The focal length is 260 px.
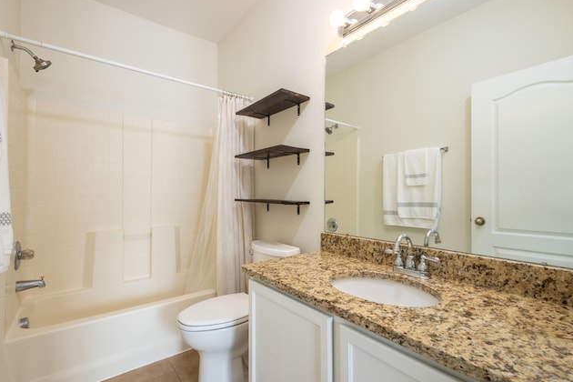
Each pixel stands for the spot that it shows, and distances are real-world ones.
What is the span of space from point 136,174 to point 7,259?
138 centimetres

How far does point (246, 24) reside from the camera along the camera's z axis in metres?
2.23

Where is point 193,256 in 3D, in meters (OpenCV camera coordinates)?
(-0.79, 0.55, 2.15)

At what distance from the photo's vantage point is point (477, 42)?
0.95 meters

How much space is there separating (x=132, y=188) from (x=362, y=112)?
2003mm

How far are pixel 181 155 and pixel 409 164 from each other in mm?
2090

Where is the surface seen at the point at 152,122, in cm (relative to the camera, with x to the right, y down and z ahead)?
(-123, -63, 235)

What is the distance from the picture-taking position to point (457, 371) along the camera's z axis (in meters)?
0.51

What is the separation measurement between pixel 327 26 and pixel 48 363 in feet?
8.25

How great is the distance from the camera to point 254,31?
2.12 meters

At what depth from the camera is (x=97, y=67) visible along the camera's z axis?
2102 millimetres

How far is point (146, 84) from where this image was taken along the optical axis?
2.32m

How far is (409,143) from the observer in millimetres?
1160

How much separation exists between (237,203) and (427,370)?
159 cm

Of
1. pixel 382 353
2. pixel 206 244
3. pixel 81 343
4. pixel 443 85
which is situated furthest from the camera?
pixel 206 244

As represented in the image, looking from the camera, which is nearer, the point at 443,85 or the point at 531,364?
the point at 531,364

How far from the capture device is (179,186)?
97.9 inches

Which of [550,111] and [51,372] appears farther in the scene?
[51,372]

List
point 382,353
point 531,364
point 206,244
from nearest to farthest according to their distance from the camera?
point 531,364
point 382,353
point 206,244

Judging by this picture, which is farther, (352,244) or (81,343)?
(81,343)

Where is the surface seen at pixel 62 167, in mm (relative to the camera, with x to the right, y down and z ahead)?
(-1738, -180, 1974)

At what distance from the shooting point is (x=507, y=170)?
88 cm

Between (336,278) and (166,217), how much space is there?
190cm
